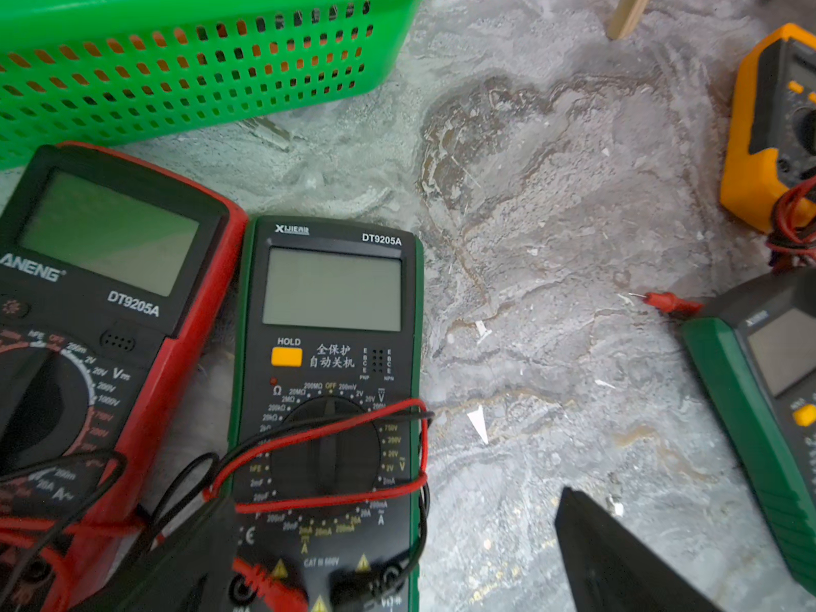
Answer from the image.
| L/R of the orange multimeter located at 794,85 w.r.t. gripper | Right |
| closer to fingertips, the bright green perforated plastic basket located at 32,73 vs the red-framed multimeter located at 56,360 | The red-framed multimeter |
| wrist image vertical delta from the gripper's centerline to the orange multimeter located at 794,85 | Up: 11.2 cm |
